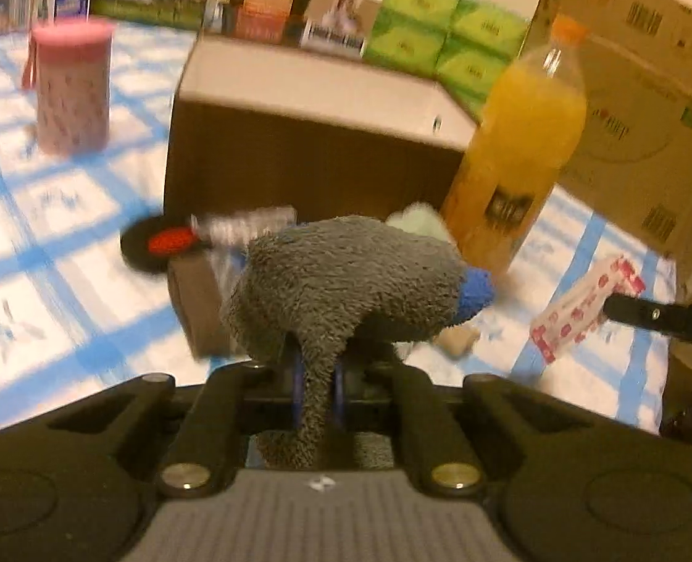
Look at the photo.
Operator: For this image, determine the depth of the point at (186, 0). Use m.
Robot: 0.786
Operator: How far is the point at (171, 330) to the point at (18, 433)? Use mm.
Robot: 260
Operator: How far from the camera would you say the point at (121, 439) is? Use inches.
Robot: 2.7
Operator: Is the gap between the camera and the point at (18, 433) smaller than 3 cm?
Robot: No
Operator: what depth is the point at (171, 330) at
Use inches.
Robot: 12.3
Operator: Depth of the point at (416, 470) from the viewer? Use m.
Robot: 0.066
